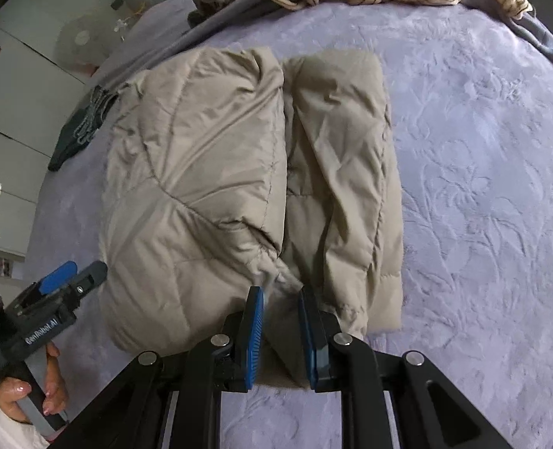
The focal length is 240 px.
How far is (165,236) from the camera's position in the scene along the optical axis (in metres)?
0.123

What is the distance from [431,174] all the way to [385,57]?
0.173 meters

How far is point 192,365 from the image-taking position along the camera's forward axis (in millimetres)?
60

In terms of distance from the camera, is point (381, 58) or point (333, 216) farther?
point (381, 58)

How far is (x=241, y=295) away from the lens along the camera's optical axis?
114 mm

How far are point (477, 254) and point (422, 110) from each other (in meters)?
0.134

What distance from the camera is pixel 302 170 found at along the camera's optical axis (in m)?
0.123

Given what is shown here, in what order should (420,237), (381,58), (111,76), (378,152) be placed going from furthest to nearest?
1. (111,76)
2. (381,58)
3. (420,237)
4. (378,152)

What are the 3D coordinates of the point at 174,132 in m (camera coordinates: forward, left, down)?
(0.136, 0.065, -0.059)

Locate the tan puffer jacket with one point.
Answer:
(246, 186)

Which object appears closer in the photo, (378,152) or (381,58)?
(378,152)

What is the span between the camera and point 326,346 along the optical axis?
0.071m

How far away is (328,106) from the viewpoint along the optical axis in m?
0.114

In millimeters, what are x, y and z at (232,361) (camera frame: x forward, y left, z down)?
(68, 15, 44)

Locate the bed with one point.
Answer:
(499, 163)

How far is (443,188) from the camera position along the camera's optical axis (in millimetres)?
153

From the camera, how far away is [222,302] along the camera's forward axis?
0.371 ft

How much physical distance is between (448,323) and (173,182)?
0.201 m

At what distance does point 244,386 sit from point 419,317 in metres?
0.132
